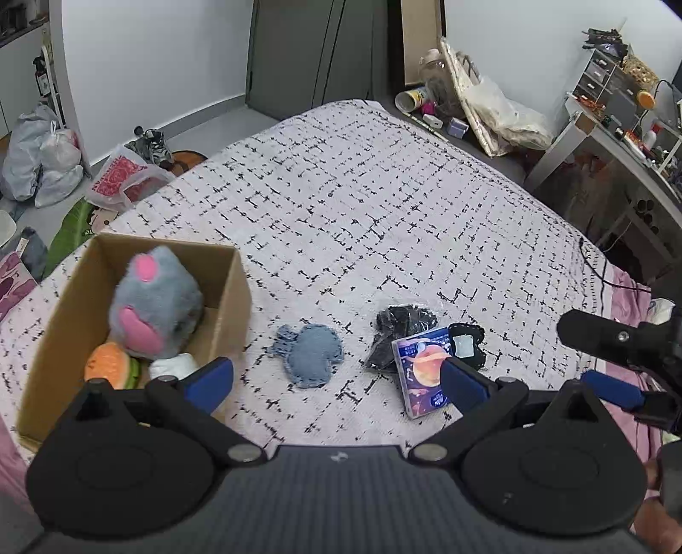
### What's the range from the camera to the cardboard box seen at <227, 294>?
It's roughly 217mm from the lens.

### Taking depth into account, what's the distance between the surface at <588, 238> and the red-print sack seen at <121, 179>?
Somewhere around 1556mm.

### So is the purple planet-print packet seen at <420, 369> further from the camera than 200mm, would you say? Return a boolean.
True

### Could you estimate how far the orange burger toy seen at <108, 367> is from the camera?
Roughly 220mm.

